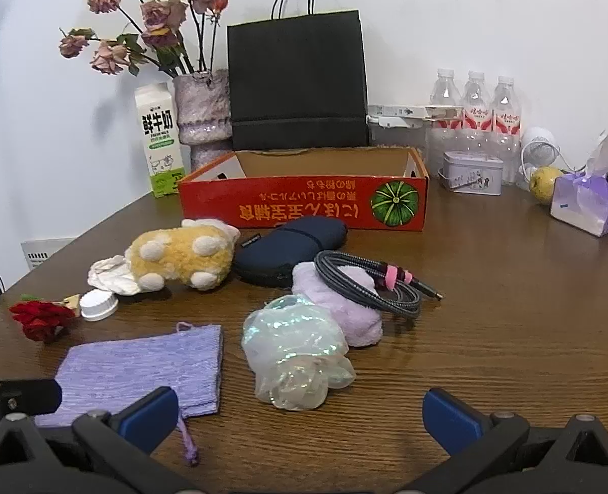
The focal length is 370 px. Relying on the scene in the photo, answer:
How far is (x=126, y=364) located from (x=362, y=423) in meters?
0.18

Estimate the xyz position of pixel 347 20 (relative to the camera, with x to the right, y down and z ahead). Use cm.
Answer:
(7.4, -39.4, 56.1)

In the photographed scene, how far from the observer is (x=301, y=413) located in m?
0.21

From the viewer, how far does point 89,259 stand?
1.537 ft

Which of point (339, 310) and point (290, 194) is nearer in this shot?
point (339, 310)

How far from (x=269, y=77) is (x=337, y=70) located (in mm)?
126

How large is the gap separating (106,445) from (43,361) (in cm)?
28.4

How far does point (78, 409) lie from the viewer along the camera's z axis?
0.21m

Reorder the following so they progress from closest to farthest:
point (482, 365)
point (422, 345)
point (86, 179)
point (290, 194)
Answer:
point (482, 365)
point (422, 345)
point (290, 194)
point (86, 179)

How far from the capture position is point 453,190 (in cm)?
62.3

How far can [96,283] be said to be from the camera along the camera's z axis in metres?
0.34

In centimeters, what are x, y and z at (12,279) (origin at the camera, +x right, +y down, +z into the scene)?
(-122.4, 8.4, 122.9)

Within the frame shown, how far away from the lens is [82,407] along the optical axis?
212 millimetres

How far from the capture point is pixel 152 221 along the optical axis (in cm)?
58.4

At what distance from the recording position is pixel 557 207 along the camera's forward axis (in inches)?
19.43

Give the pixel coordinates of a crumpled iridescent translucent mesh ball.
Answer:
[295, 357]

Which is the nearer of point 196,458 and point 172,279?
point 196,458

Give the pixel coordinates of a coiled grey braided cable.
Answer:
[365,281]

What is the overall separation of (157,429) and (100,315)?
10.47 inches
